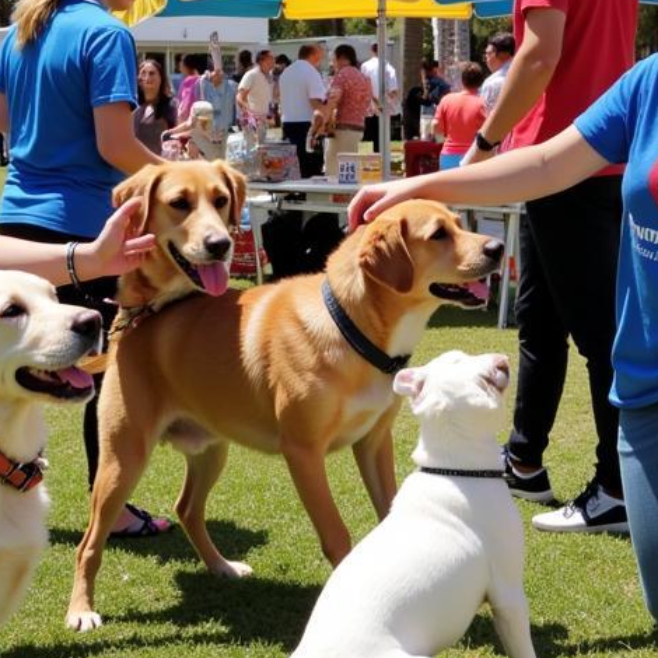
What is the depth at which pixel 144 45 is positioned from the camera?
3746 cm

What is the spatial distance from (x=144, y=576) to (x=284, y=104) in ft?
47.1

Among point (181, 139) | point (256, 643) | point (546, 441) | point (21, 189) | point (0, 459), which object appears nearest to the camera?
point (0, 459)

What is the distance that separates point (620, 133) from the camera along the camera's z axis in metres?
4.25

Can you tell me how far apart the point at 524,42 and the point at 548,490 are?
1.95m

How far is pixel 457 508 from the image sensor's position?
3.45 meters

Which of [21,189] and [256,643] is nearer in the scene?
[256,643]

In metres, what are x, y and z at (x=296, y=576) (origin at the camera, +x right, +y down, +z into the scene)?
(-0.13, 0.91, 4.86)

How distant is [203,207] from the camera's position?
453cm

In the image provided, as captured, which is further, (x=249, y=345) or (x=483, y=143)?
(x=483, y=143)

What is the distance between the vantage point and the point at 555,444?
6.73 metres

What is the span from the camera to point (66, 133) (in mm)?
4838

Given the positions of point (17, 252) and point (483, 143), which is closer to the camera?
point (17, 252)

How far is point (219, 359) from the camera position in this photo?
14.6 feet

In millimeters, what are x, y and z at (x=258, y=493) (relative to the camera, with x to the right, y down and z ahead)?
(-330, 757, 6016)

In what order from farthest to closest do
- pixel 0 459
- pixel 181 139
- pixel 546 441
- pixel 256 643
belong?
pixel 181 139
pixel 546 441
pixel 256 643
pixel 0 459

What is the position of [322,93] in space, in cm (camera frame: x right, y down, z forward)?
(-9, -340, 1847)

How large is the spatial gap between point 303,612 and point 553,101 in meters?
2.35

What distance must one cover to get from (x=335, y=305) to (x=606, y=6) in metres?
2.01

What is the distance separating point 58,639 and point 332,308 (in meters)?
1.40

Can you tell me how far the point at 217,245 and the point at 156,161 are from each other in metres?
0.49

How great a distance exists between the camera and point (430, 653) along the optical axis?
334 centimetres

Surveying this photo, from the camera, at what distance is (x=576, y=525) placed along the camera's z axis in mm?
5290
